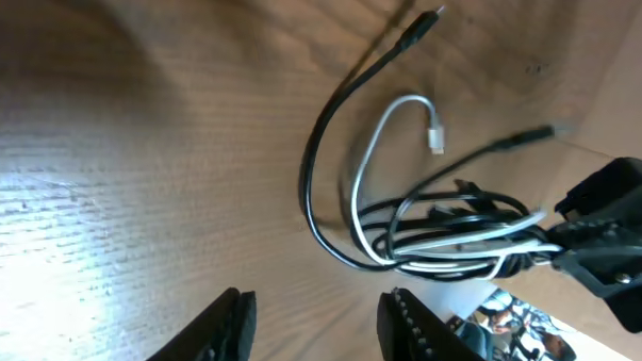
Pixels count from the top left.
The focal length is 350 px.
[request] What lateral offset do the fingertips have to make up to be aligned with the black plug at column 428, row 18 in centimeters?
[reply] Right: 6.4 cm.
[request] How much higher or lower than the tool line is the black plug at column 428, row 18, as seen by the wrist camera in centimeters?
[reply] Up: 7.1 cm.
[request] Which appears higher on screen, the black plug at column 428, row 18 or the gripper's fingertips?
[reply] The black plug at column 428, row 18.
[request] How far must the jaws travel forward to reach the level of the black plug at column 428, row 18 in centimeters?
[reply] 15.0 cm.
